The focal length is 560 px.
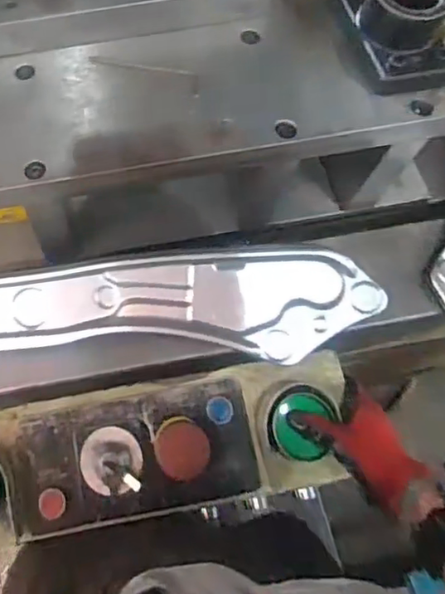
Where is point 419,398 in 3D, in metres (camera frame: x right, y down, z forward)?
(0.510, 0.245, 1.743)

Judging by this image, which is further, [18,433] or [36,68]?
[18,433]

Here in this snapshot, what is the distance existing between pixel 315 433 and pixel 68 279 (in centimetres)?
30.8

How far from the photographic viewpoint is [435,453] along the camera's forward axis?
177.6 centimetres

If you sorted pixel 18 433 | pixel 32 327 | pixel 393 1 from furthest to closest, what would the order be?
pixel 18 433 > pixel 32 327 > pixel 393 1

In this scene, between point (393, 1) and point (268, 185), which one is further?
point (268, 185)

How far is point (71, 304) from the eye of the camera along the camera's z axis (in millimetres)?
587

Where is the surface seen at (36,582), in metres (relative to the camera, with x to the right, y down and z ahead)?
(-0.221, 0.319, 0.702)

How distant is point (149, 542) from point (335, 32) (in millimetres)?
613

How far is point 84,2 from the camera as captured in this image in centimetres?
50.3

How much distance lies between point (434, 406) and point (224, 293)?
1.261 m

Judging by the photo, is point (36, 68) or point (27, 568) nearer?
point (36, 68)

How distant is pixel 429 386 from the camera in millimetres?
1711

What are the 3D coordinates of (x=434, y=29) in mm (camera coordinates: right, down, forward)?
(199, -253, 527)

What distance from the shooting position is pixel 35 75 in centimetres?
51.9

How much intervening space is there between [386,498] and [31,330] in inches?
14.58

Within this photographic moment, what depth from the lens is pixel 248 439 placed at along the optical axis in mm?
697

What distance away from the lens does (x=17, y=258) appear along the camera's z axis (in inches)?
27.81

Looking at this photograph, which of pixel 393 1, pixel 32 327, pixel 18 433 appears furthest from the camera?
pixel 18 433

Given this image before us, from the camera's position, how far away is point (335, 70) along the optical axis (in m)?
0.568

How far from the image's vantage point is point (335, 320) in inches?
23.93

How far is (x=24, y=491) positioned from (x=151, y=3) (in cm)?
55.1

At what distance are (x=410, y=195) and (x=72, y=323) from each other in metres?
0.458
